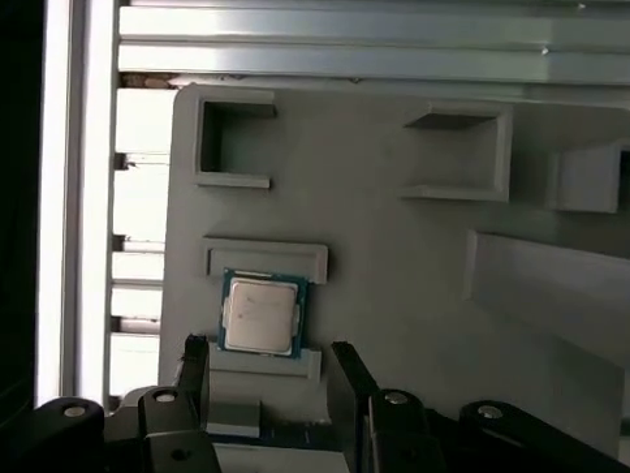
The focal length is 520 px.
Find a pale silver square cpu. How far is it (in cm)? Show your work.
Location: (259, 321)
Edge pixels: (224, 313), (299, 320)
Apparent span = √((299 - 224)² + (320 - 313)²) = 75 px
True span ≈ 3.4 cm
Distance from the camera = focal length × true span / apparent span = 520 × 3.4 / 75 = 23.6 cm
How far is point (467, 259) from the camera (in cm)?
23.9
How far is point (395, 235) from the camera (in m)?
0.240
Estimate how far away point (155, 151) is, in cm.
25.2
